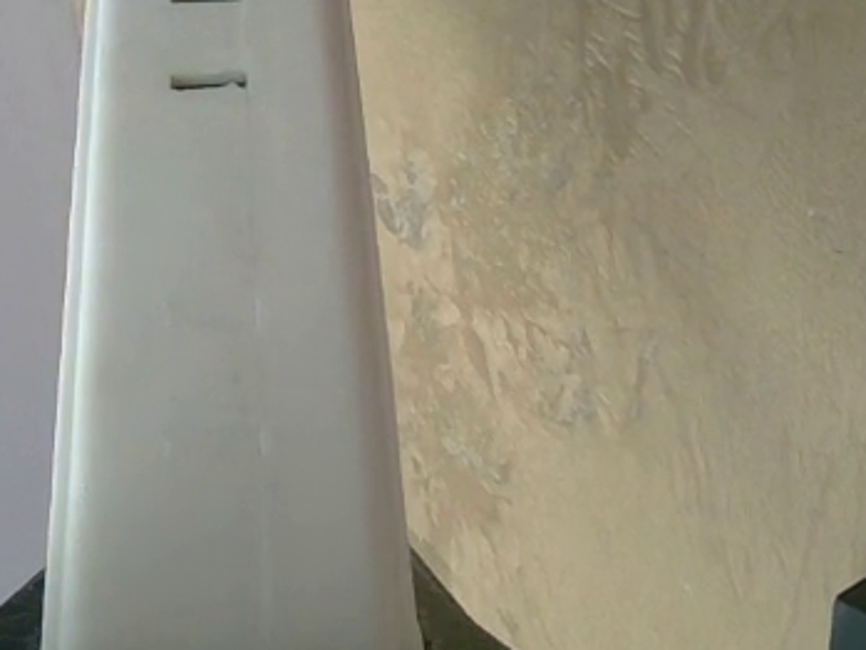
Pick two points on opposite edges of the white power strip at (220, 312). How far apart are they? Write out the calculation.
Actual span ≈ 2.9 cm
Endpoints: (68, 312), (380, 312)
Span in the image = 380 − 68 = 312 px
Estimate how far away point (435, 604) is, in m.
0.112
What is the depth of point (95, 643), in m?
0.086
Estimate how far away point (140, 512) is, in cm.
9.2
